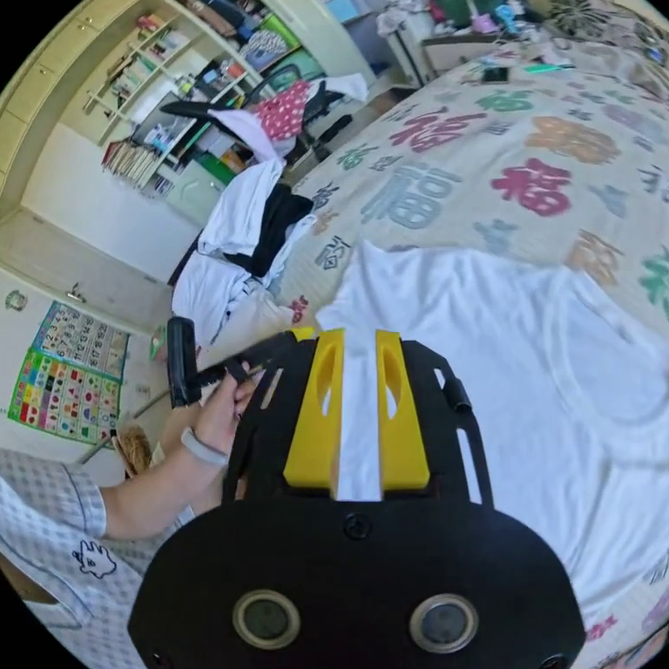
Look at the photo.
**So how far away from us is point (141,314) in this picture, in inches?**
Roughly 79.9 in.

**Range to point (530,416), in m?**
Roughly 0.190 m.

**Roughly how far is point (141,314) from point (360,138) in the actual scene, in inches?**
Roughly 97.1 in.

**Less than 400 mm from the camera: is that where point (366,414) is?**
Yes.

